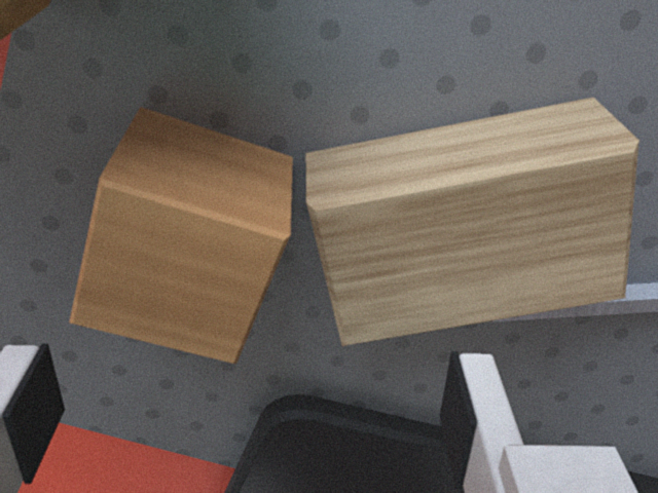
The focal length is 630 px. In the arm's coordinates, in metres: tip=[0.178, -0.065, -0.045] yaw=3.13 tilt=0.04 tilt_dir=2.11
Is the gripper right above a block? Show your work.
Block: pixel (474, 220)
Where the gripper would land: (260, 292)
Error right in the picture ≈ 0.039 m
Error up in the picture ≈ 0.033 m
Picture right, in the arm's axes = (cos(yaw), sin(yaw)) = (cos(3.13), sin(3.13)) = (-1.000, 0.012)
Picture up, in the arm's axes = (-sin(yaw), cos(yaw)) = (-0.012, -1.000)
Move = error right × picture right + error up × picture up = 0.039 × (-1.000, 0.012) + 0.033 × (-0.012, -1.000) = (-0.039, -0.033) m
Target = tip + move = (0.178, -0.065) + (-0.039, -0.033) = (0.139, -0.098) m
Distance to move = √((-0.039)² + (-0.033)²) = 0.051 m
Lined up (within 0.02 m)? 0.051 ≥ 0.02, so no
